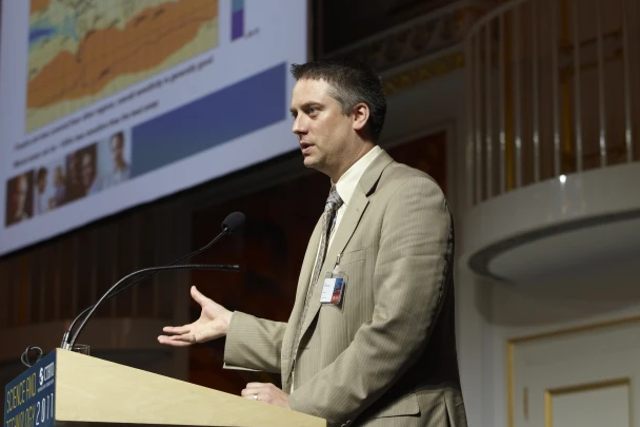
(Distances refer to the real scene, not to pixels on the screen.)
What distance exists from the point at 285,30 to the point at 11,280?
19.8ft

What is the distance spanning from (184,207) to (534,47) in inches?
175

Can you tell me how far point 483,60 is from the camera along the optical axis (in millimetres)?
11783

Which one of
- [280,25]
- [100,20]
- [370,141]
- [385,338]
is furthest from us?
[100,20]

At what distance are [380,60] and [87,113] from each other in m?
1.65

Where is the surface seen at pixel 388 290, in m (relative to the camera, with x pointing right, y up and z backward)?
(0.13, -0.14, -4.50)

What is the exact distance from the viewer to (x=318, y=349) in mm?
4790

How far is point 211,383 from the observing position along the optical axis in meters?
13.9

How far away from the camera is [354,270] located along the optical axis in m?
4.79

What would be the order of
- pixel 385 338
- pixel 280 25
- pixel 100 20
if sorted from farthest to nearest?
pixel 100 20, pixel 280 25, pixel 385 338

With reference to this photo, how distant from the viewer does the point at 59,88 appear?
12544 millimetres

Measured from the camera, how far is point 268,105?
402 inches

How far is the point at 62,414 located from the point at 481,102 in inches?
310

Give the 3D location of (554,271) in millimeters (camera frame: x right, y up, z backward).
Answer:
(1036, -256, -10879)

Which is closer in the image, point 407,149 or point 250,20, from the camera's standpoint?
point 250,20

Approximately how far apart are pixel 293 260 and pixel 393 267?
29.4 ft

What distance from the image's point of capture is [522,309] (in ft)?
37.6

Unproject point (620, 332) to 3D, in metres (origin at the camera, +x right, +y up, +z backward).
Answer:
(1.29, -0.51, -10.59)

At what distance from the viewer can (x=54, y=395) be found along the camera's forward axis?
12.3ft

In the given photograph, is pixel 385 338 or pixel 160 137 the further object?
pixel 160 137

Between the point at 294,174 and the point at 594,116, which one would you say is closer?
the point at 594,116

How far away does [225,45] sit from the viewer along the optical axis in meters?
10.8

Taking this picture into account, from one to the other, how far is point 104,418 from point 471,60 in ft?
25.4
